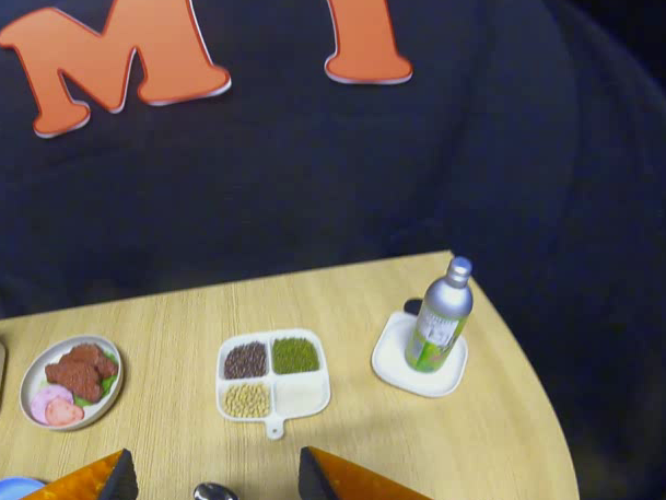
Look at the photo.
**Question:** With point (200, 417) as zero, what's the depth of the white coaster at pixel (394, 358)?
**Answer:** My estimate is 0.096 m.

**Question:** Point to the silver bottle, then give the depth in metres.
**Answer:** (440, 316), 0.383 m

